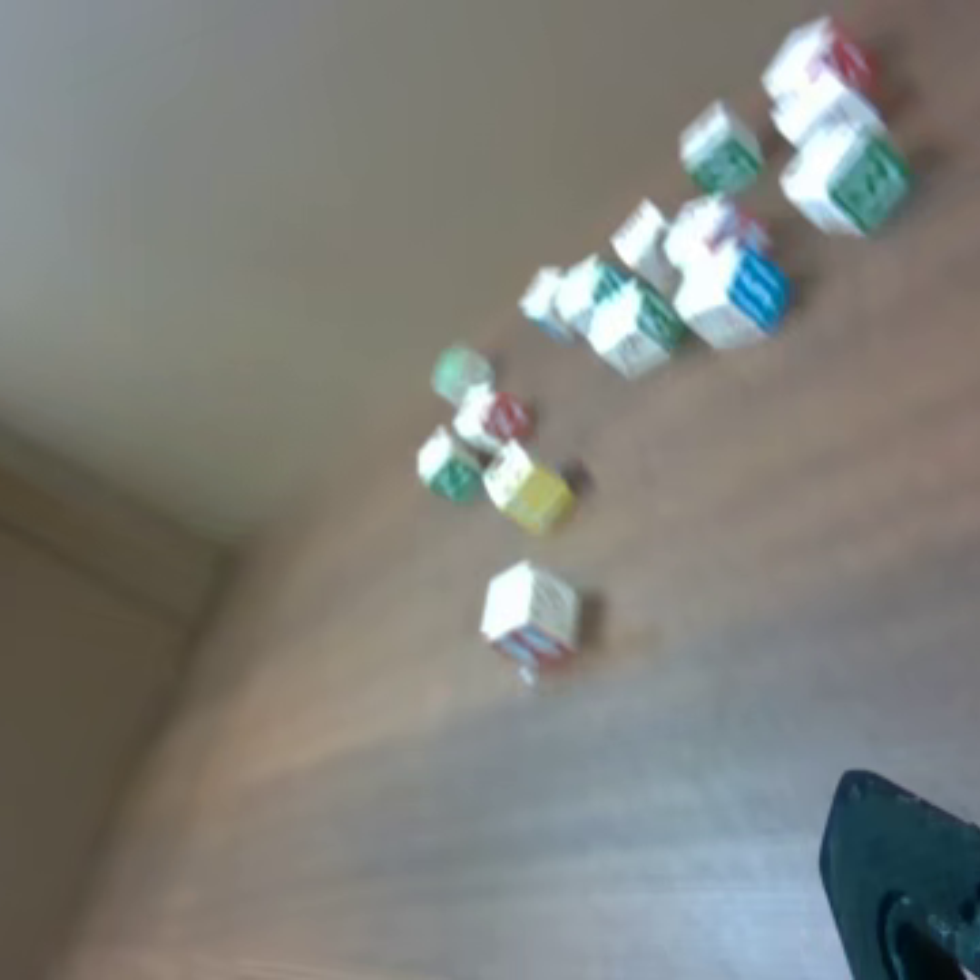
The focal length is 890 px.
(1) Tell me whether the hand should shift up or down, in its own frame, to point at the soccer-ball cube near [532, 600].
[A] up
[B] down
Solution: [B] down
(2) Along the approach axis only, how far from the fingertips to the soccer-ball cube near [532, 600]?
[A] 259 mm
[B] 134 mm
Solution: [A] 259 mm
